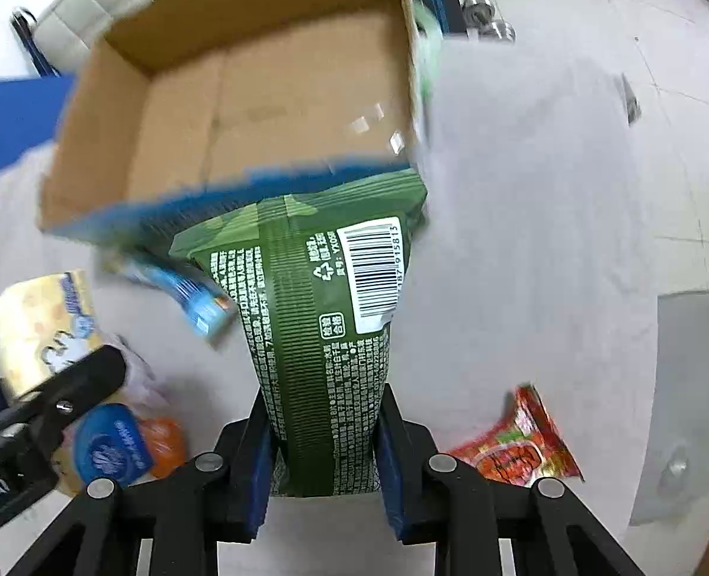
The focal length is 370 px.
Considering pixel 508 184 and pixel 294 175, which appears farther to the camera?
pixel 508 184

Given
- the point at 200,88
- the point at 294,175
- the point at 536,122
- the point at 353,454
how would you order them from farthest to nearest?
the point at 200,88 → the point at 536,122 → the point at 294,175 → the point at 353,454

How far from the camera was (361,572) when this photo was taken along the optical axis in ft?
0.849

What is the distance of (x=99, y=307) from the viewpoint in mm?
368

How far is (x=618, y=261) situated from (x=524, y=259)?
0.085m

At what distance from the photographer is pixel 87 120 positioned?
297 mm

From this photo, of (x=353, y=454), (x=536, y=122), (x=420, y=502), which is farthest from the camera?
(x=536, y=122)

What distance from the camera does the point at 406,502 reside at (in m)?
0.067

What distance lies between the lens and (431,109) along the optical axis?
0.275 metres

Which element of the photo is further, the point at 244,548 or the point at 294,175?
the point at 244,548

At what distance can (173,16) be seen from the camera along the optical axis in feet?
0.869

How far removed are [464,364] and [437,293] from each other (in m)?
0.056

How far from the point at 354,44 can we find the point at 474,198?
0.199 meters

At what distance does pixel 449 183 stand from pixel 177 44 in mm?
338

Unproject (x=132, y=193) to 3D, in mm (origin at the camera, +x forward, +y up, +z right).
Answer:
(342, 108, -245)

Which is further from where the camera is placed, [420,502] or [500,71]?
[500,71]

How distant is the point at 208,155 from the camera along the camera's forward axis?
0.318m

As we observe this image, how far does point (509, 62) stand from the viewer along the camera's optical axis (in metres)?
0.255

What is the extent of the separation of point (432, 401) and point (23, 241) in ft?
2.178

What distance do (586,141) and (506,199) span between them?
0.098 meters

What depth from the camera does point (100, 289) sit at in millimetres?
371

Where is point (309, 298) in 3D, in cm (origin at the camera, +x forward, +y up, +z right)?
(7.9, -0.2, -1.0)

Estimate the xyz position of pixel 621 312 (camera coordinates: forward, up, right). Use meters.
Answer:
(0.226, -0.017, 0.209)
